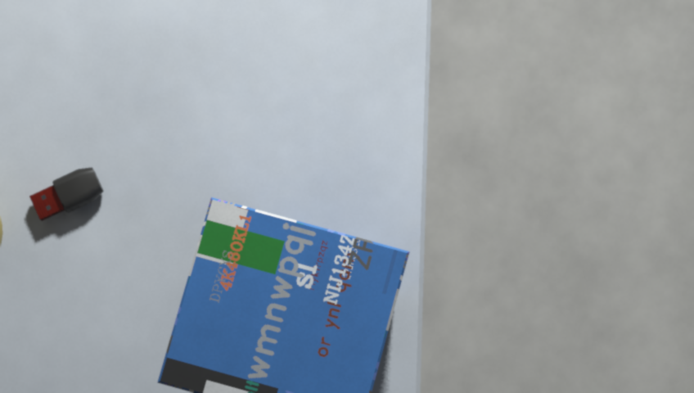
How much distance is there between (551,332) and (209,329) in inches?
33.75

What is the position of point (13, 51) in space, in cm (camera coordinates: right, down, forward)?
(-15.2, -6.6, 75.1)

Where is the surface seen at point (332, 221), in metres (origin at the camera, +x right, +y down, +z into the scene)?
(-0.006, 0.011, 0.739)

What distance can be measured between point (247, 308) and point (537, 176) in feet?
2.849

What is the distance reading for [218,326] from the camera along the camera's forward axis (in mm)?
549

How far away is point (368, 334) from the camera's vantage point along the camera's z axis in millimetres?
548

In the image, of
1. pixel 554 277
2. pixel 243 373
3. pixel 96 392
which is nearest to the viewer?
pixel 243 373

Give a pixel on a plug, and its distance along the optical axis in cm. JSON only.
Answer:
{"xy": [67, 193], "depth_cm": 73.1}

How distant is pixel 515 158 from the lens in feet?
4.582

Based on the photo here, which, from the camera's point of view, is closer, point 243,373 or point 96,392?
point 243,373

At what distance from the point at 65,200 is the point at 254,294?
0.676 ft

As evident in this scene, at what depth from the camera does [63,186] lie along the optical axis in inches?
28.80

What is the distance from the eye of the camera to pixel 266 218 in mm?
554

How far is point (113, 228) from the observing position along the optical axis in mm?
739

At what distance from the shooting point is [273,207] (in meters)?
0.740

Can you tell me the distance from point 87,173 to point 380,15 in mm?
151

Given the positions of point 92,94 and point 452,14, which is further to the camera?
point 452,14

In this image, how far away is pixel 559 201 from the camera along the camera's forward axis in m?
1.391
